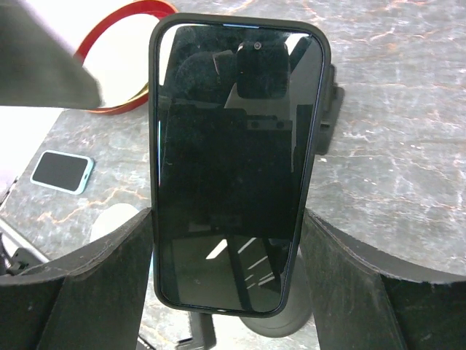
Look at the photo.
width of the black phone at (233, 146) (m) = 0.074
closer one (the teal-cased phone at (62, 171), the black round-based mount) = black round-based mount
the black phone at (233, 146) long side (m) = 0.149
